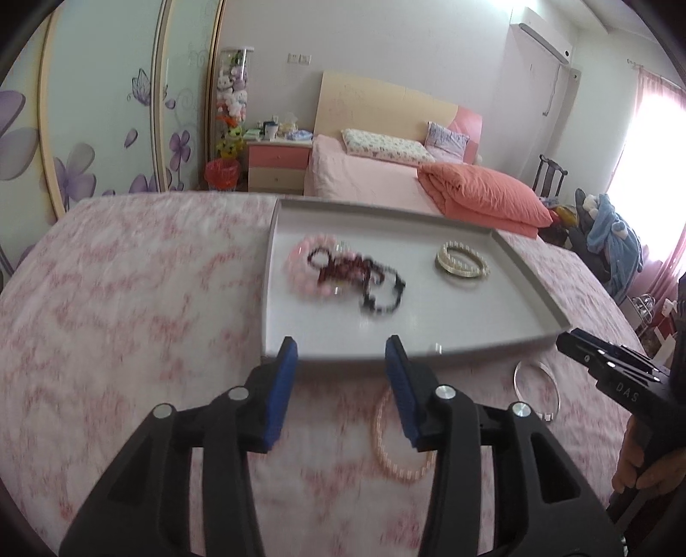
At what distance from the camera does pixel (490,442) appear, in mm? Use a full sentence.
The camera is separated from pixel (490,442) by 61 millimeters.
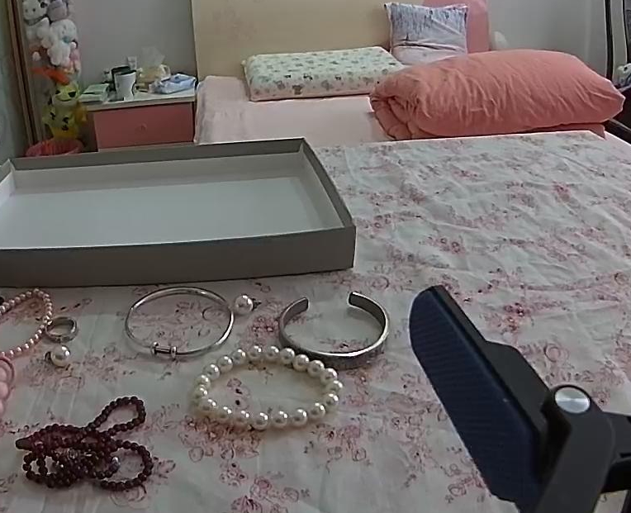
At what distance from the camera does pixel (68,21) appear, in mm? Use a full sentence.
The camera is separated from pixel (68,21) by 1855 millimeters.
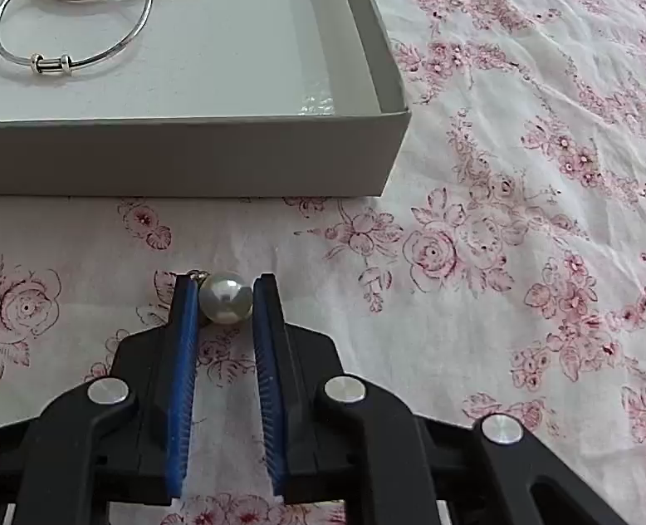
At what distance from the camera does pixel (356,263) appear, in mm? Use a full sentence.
The camera is separated from pixel (356,263) by 142 millimeters.
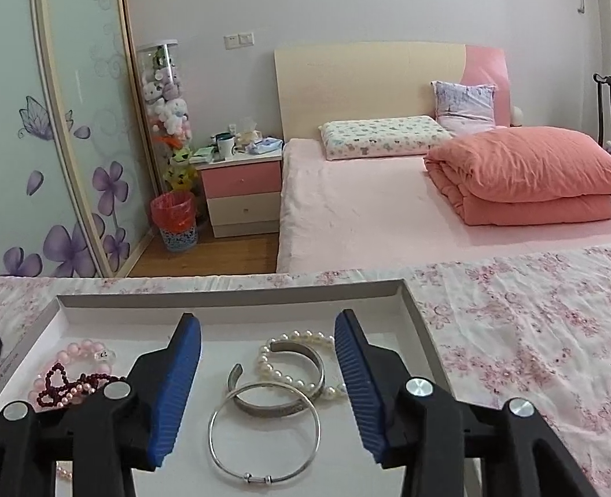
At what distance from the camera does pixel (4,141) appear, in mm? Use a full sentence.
The camera is separated from pixel (4,141) by 883 millimeters.
